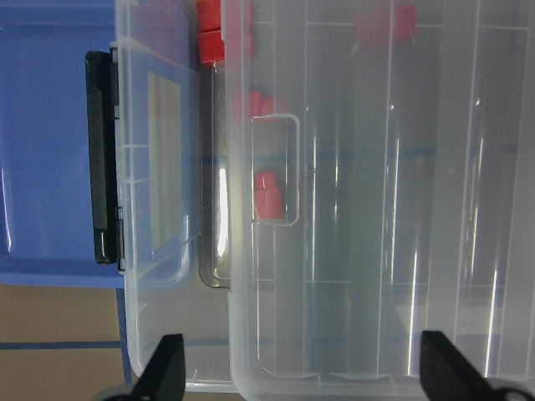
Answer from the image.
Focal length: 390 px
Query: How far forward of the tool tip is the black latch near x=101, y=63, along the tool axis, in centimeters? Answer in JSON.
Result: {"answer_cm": 16.4}
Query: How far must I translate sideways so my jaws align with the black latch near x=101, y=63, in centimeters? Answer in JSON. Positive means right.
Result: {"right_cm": -14.7}
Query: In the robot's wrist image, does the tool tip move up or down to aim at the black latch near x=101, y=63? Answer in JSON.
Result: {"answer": "up"}
